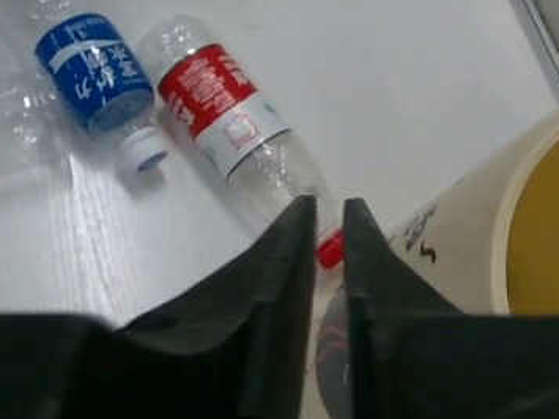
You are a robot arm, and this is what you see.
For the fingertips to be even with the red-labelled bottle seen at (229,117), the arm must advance 0.22 m.
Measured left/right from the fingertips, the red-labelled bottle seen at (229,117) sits 0.09 m left.
